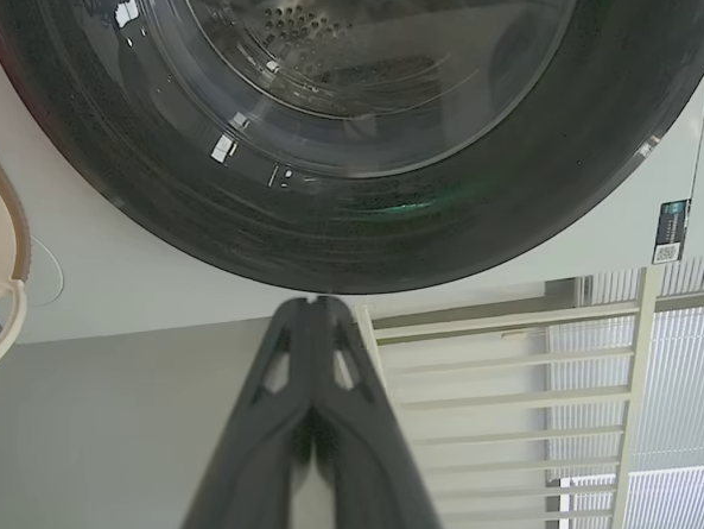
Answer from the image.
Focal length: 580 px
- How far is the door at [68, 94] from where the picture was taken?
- 40.1 cm.
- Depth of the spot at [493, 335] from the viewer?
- 201.9 cm.
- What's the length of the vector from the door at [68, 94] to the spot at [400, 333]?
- 166.6 cm.
